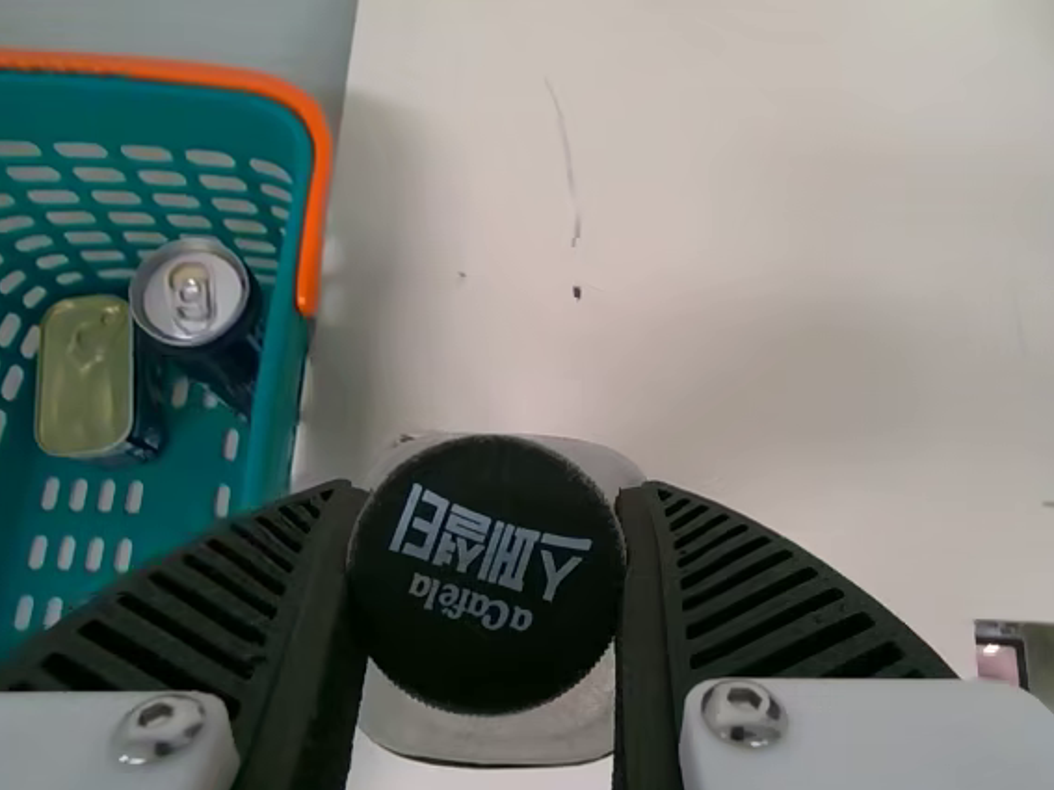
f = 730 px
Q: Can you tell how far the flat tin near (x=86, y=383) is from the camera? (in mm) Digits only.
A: 430
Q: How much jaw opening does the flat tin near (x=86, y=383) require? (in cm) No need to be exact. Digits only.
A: 6
